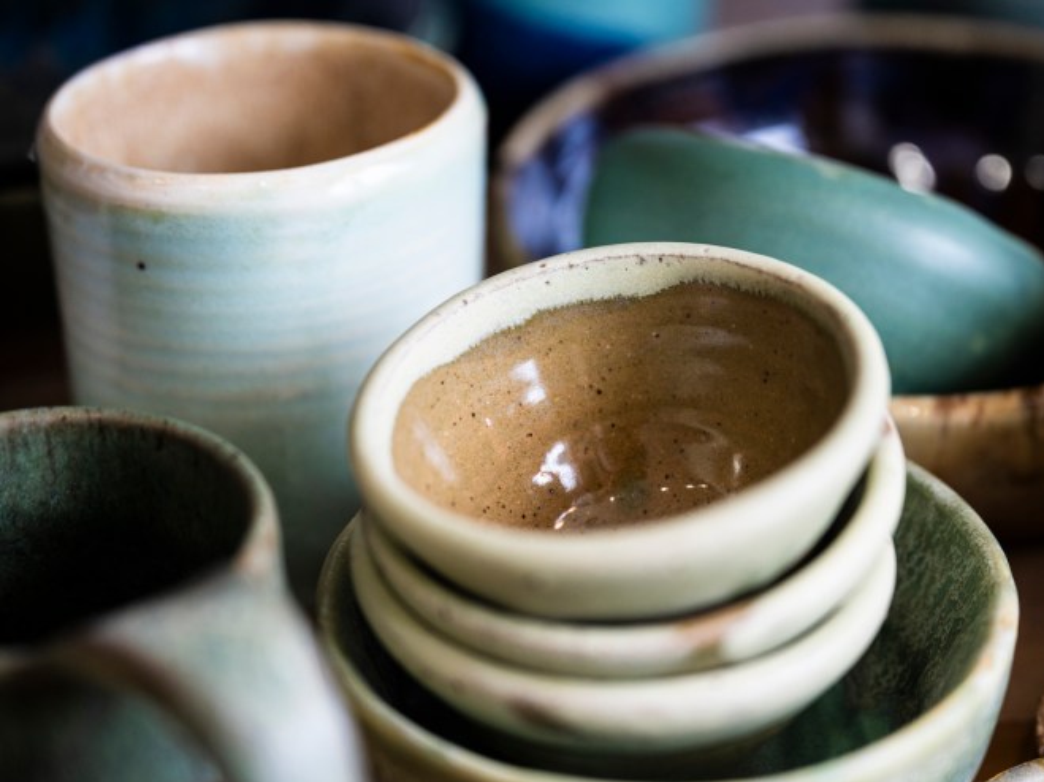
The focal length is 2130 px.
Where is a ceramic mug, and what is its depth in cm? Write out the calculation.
Pixel: (260, 236)
Opposite edges: (298, 592), (303, 22)
Apparent size = √((303 − 298)² + (592 − 22)²) = 570 px
Actual size ≈ 11.4 cm
Depth = focal length × actual size ÷ apparent size = 2130 × 11.4 ÷ 570 = 42.6 cm
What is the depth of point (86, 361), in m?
0.432
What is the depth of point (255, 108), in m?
0.487
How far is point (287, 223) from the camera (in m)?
0.408
